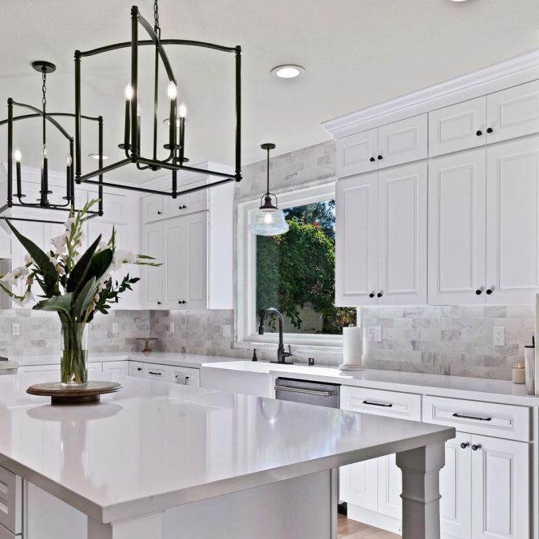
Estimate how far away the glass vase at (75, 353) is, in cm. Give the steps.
Edge pixels: (74, 322), (73, 383)
Physical size ≈ 24.4 cm
Size in pixels = √((74 - 73)² + (383 - 322)²) = 61 px
Focal length ≈ 570 px
Depth = focal length × physical size / size in pixels = 570 × 24.4 / 61 = 228.0 cm
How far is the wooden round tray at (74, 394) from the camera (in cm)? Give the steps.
Edge pixels: (26, 392), (120, 389)
Physical size ≈ 36.2 cm
Size in pixels = √((120 - 26)² + (392 - 389)²) = 94 px
Depth = focal length × physical size / size in pixels = 570 × 36.2 / 94 = 219.5 cm
